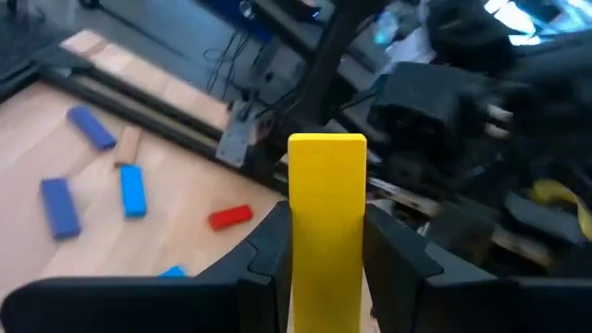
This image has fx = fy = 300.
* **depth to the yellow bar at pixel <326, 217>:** 4.3 in
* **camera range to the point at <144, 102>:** 20.4 in
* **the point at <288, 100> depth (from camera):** 19.4 in
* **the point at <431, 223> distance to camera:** 7.0 in
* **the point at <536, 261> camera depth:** 6.8 in
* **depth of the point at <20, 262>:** 11.9 in
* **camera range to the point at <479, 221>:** 6.5 in
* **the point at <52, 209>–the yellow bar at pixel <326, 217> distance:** 14.5 in
